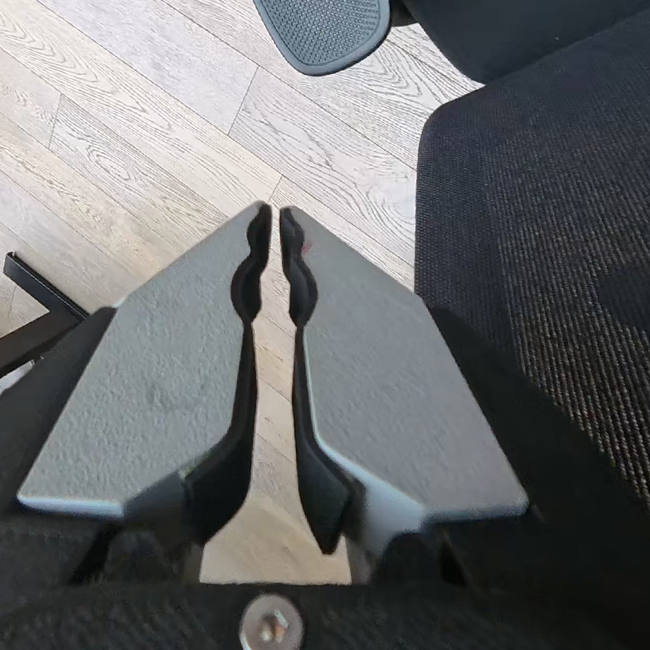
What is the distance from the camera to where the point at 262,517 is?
5.294 ft

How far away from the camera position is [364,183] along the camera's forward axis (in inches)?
40.99

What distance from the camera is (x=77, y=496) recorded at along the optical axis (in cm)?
6.6

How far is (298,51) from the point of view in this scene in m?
0.38

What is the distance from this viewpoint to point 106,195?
128.8cm

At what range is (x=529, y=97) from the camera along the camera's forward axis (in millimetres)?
290

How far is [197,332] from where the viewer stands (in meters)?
0.09

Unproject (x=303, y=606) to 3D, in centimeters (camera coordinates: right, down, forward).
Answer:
(-0.3, 2.6, 5.6)

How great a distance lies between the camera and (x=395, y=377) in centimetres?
8.5

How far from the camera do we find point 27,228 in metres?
1.45
